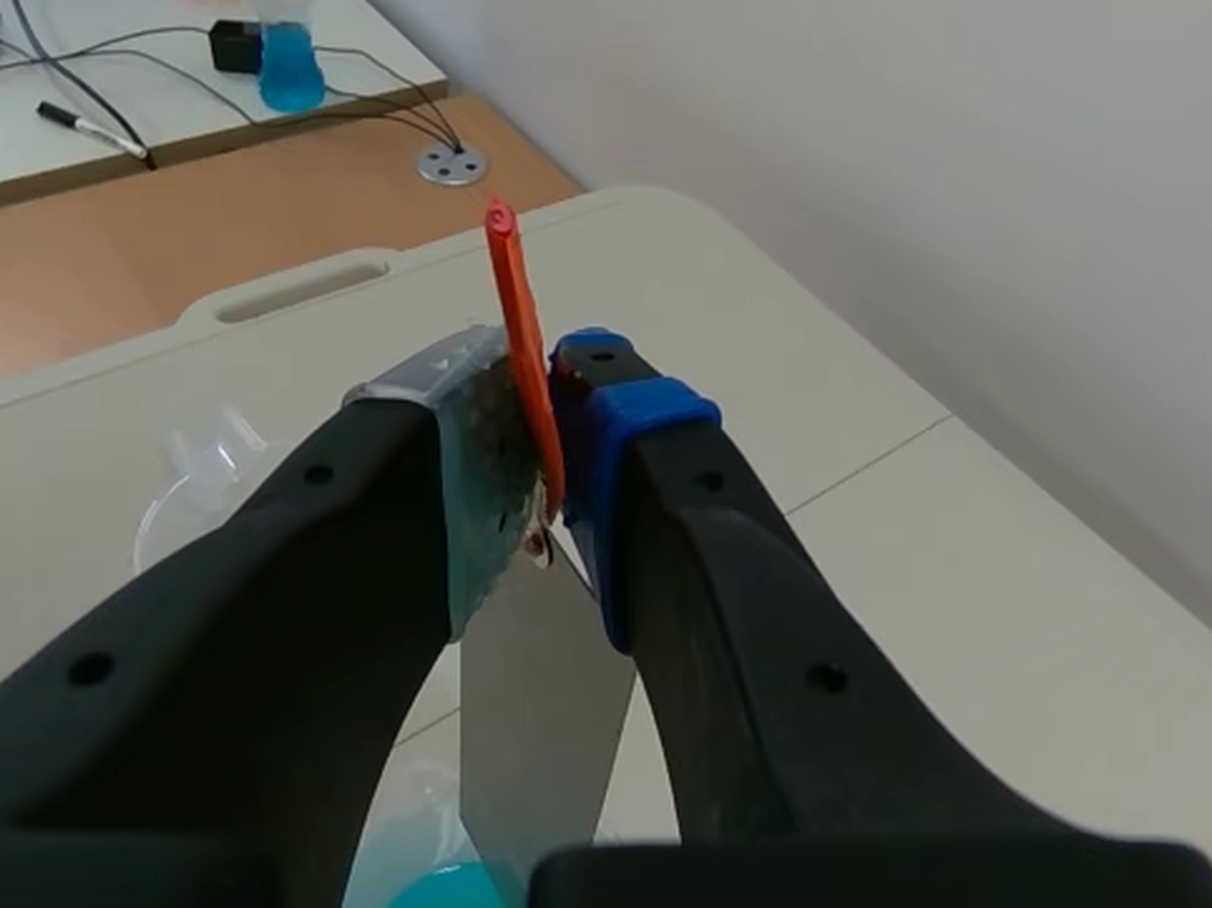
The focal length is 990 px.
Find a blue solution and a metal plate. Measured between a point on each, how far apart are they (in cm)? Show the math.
Blue solution: pixel (290, 74), depth: about 105.3 cm
Metal plate: pixel (448, 167), depth: about 104.6 cm
Gap across the image: about 20.1 cm
Depth gap = 105.3 - 104.6 = 0.7 cm
Distance = sqrt(gap across the image^2 + depth gap^2) = sqrt(20.1^2 + 0.7^2) = 20.1 cm
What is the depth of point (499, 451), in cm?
11.8
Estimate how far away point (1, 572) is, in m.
0.421
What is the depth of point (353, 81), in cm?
111.8
